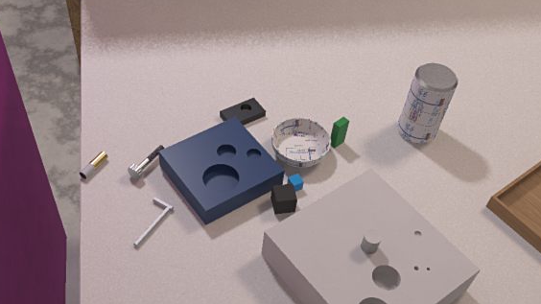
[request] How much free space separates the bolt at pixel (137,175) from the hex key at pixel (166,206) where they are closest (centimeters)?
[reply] roughly 4 centimeters
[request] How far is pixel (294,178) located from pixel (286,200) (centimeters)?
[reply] roughly 6 centimeters
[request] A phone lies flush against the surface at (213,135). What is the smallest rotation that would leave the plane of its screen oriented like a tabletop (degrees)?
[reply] roughly 0 deg
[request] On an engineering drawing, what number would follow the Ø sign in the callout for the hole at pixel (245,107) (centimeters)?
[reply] roughly 2 centimeters
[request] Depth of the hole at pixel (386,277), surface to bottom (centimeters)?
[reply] roughly 2 centimeters
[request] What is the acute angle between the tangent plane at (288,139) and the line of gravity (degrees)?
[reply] roughly 89 deg
